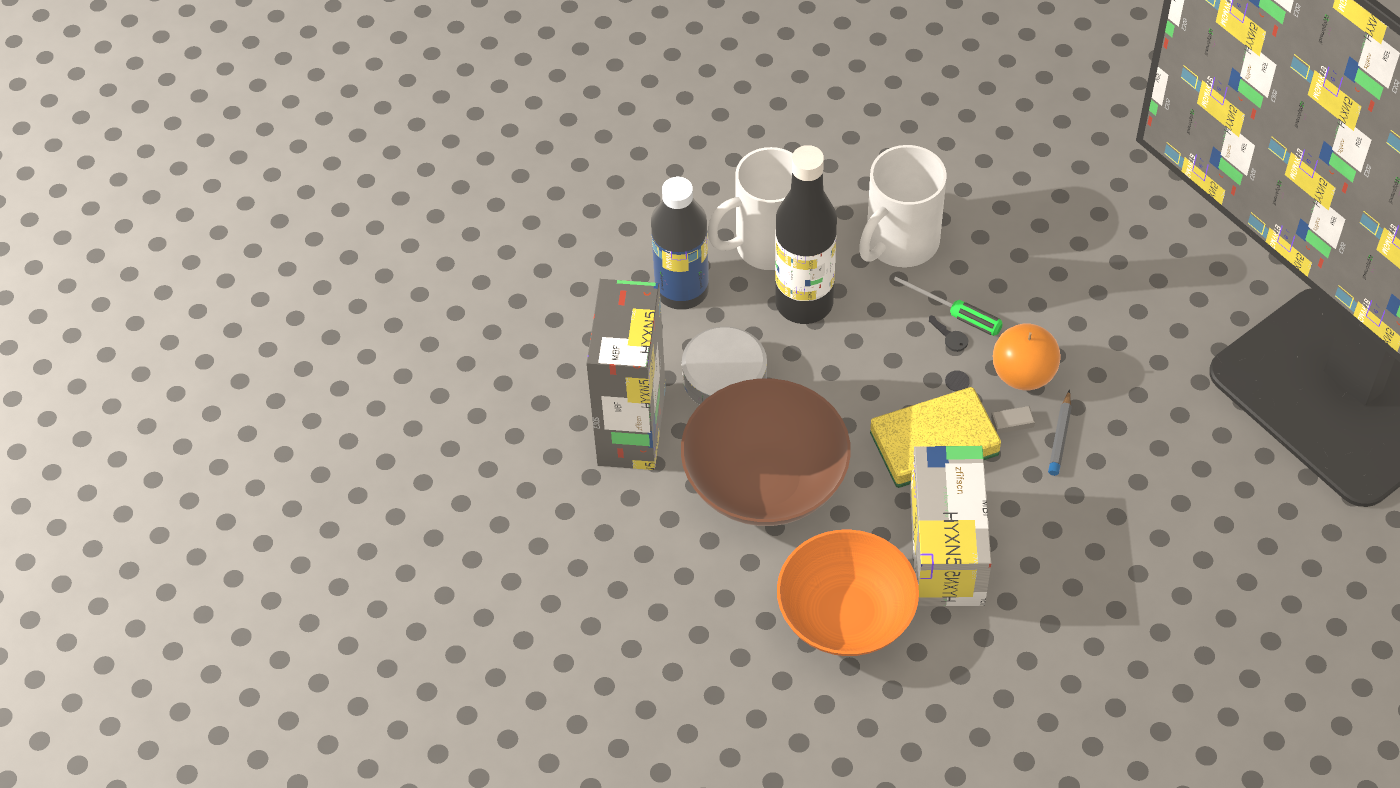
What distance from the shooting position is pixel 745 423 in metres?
2.38

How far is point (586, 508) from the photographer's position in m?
2.35

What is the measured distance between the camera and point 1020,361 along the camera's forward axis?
2.37m

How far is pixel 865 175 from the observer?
101.06 inches

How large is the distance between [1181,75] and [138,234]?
1.09 metres

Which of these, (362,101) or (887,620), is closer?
(887,620)

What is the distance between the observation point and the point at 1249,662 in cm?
223.8

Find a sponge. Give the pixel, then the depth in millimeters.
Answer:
(933, 429), 2358 millimeters

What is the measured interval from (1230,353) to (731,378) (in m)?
0.50

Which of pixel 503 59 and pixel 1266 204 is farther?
pixel 503 59

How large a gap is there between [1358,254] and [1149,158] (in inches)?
15.08

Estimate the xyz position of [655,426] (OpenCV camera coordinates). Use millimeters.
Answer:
(-43, 32, 2340)

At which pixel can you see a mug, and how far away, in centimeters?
(756, 206), 241.7 centimeters

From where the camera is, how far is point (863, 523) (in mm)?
2330

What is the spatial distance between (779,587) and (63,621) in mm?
681

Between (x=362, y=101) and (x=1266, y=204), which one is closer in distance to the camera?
(x=1266, y=204)

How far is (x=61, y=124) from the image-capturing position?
8.630 feet

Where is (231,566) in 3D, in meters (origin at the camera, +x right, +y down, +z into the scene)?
(-0.451, 0.166, 2.318)

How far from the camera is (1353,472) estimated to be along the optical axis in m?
2.34
